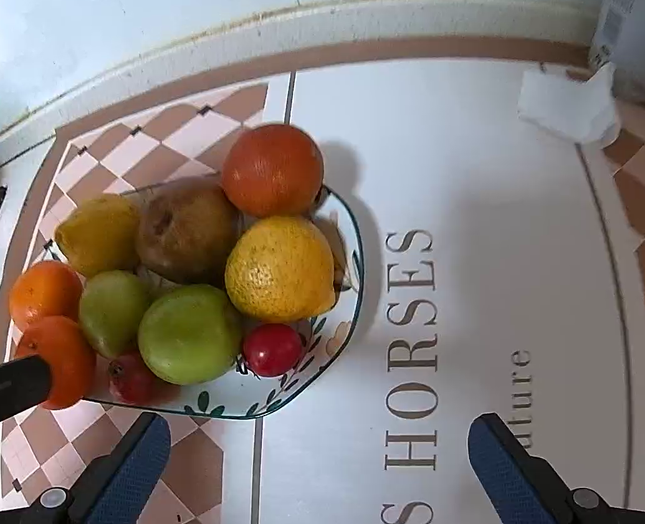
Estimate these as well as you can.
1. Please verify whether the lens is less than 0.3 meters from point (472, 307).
Yes.
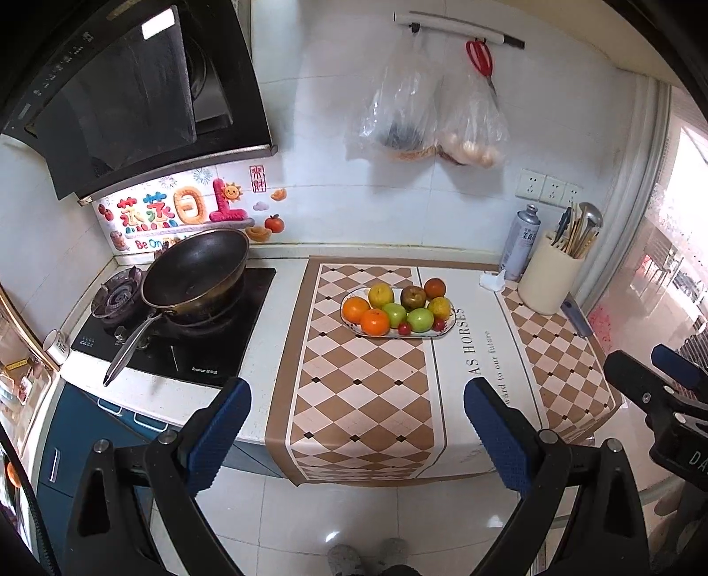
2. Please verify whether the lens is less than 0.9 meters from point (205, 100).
Yes.
